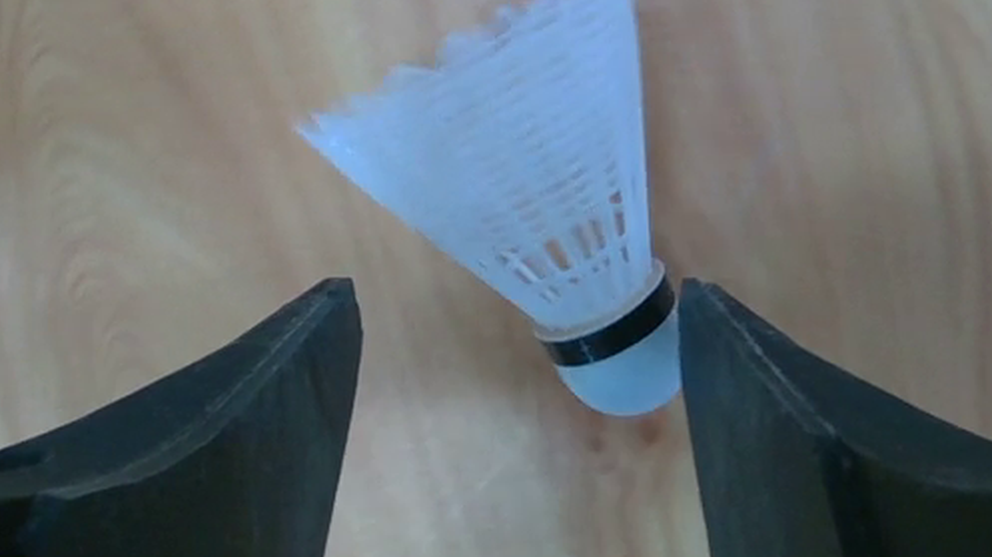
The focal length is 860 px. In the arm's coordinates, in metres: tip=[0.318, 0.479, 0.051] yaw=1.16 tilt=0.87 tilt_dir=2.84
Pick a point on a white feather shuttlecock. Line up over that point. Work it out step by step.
White feather shuttlecock: at (539, 164)
Going straight down, the gripper lands at: (505, 287)
Gap right in the image ~ 0.007 m
Gap up in the image ~ 0.025 m
Image right, in the arm's axes = (cos(yaw), sin(yaw)) = (cos(1.16), sin(1.16)) = (0.399, 0.917)
Image up, in the arm's axes = (-sin(yaw), cos(yaw)) = (-0.917, 0.399)
Move = gap right * image right + gap up * image up = 0.007 * (0.399, 0.917) + 0.025 * (-0.917, 0.399) = (-0.020, 0.016) m
Goal = tip + move = (0.318, 0.479) + (-0.020, 0.016) = (0.298, 0.495) m
Distance to move = sqrt((-0.020)**2 + 0.016**2) = 0.026 m
Already lined up (within 0.02 m)? 0.026 >= 0.02, so no
